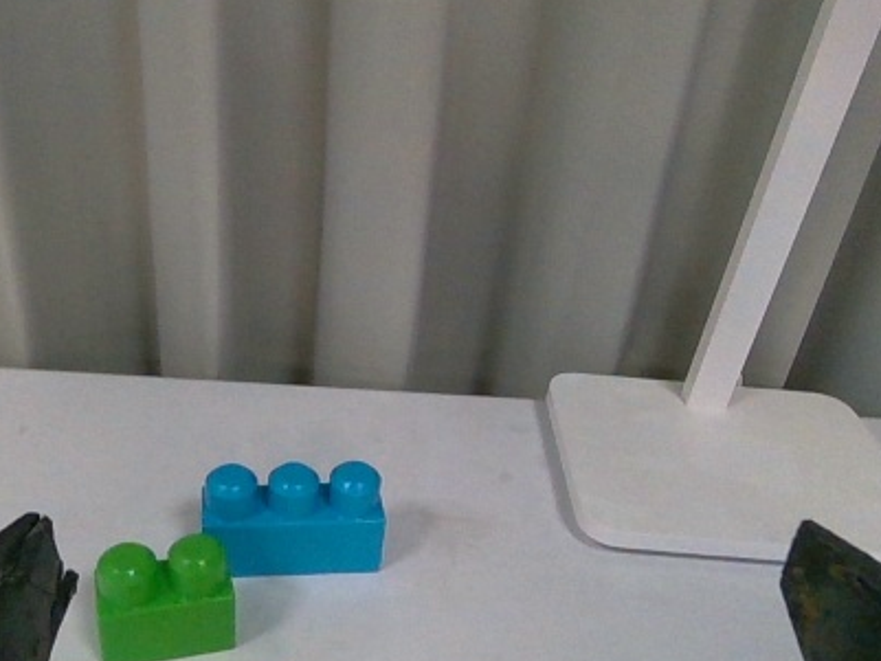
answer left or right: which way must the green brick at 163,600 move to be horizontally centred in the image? right
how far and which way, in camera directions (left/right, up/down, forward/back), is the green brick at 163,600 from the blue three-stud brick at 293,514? left by 2.3 inches, down by 1.3 inches and back by 2.2 inches
